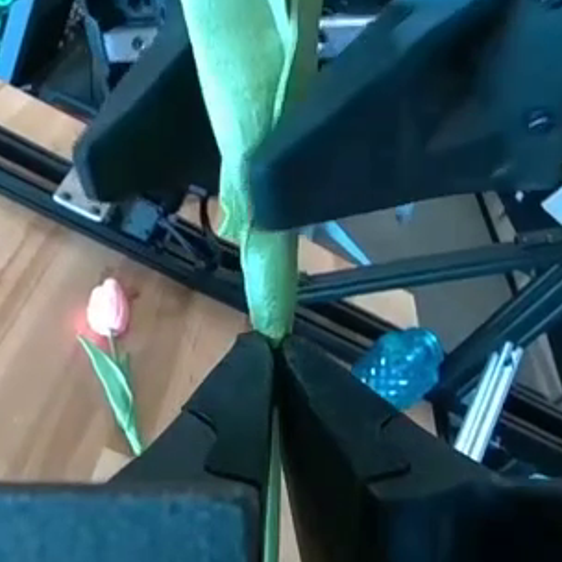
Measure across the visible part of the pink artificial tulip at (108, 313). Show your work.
True span ~ 4.8 cm
Edges: (108, 280), (108, 337)
Span in the image = 337 - 280 = 57 px
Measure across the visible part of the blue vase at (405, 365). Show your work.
True span ~ 5.5 cm
Edges: (379, 339), (430, 390)
Span in the image = sqrt((430 - 379)**2 + (390 - 339)**2) = 72 px
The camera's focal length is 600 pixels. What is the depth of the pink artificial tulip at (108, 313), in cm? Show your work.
Depth = focal length * true span / span in the image = 600 * 4.8 / 57 = 50.5 cm
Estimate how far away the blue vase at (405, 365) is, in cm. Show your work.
Depth = focal length * true span / span in the image = 600 * 5.5 / 72 = 45.8 cm
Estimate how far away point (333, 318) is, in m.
0.642
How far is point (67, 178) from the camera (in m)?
0.588
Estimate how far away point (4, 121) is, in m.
0.643
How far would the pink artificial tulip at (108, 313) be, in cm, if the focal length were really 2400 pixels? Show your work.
Depth = focal length * true span / span in the image = 2400 * 4.8 / 57 = 202.1 cm
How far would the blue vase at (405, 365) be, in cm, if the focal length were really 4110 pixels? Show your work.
Depth = focal length * true span / span in the image = 4110 * 5.5 / 72 = 314.0 cm
